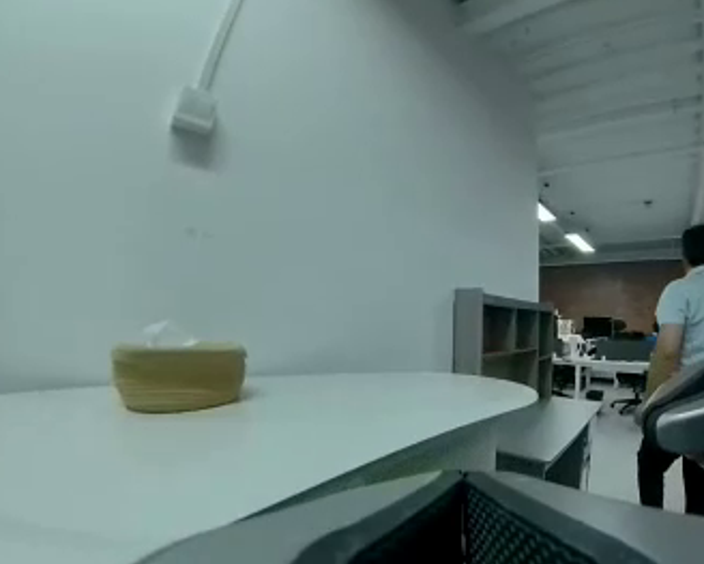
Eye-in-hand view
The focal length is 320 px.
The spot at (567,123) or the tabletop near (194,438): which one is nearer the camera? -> the tabletop near (194,438)
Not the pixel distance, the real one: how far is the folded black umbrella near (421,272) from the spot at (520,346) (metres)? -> not found
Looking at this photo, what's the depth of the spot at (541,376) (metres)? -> 1.69 metres
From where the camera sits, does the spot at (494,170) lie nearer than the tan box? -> no
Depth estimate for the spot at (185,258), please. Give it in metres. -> 0.73 metres
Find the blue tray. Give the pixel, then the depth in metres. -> not in this picture
